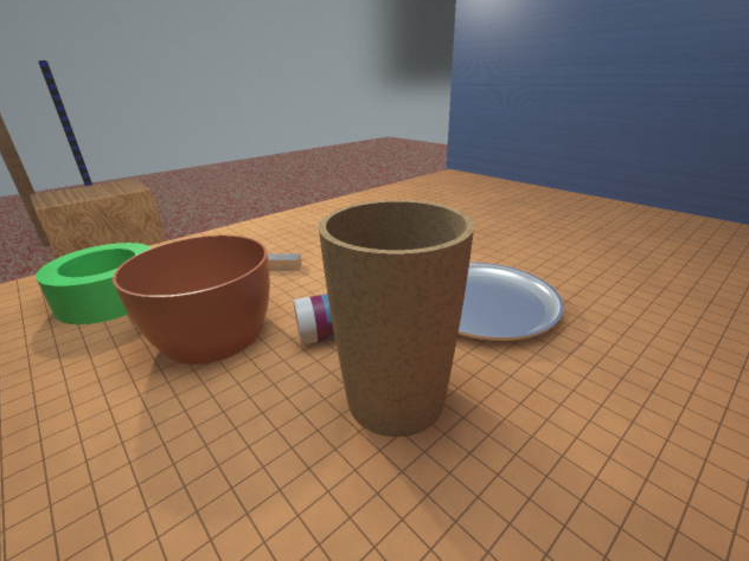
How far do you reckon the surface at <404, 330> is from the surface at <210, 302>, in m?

0.175 meters

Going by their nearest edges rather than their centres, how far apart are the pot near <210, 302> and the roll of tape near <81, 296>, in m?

0.052 meters

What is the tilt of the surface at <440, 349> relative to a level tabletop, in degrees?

86°

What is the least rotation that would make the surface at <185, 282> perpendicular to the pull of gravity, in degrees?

77°

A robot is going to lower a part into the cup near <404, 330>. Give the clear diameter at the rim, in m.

0.088 meters

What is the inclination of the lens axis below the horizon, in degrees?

28°

